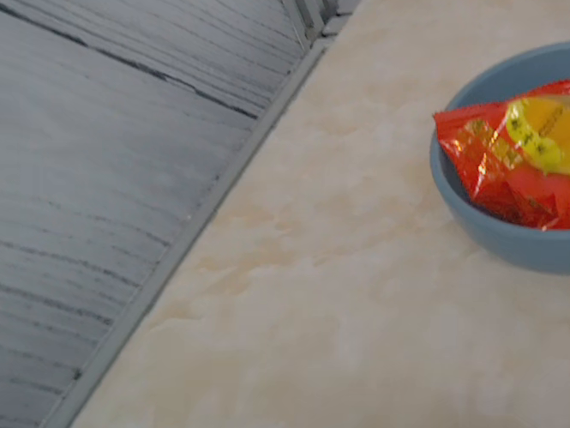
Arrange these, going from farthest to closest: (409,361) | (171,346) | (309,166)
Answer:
(309,166) → (171,346) → (409,361)

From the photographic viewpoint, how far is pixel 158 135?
411mm

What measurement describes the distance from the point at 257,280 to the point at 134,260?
5.08 inches

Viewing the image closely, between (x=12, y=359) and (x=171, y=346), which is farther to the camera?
(x=12, y=359)

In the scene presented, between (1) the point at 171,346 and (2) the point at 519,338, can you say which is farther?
(1) the point at 171,346

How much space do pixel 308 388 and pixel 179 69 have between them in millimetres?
259

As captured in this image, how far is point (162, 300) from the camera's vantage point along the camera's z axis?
30.1cm

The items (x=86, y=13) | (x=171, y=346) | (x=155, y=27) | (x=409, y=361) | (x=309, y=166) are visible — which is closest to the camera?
(x=409, y=361)

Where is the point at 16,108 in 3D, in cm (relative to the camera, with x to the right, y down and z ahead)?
(-12.5, -4.9, 35.1)

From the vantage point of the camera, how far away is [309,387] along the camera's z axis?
23.1cm

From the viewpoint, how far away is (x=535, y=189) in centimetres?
19.4

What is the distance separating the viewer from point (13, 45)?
35.1 cm

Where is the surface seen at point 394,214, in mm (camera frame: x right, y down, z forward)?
(53, 1, 273)

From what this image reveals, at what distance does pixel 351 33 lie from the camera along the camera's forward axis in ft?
1.356

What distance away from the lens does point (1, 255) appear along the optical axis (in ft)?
1.121

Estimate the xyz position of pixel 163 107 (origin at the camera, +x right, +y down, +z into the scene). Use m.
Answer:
(-0.070, -0.063, 0.416)

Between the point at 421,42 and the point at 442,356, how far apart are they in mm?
227

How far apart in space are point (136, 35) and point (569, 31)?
268mm

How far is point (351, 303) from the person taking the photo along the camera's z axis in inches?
9.77

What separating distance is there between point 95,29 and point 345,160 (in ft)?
0.548

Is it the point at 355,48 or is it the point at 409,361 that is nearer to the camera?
the point at 409,361

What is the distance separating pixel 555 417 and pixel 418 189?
12.8cm

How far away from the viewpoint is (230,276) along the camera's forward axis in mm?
293
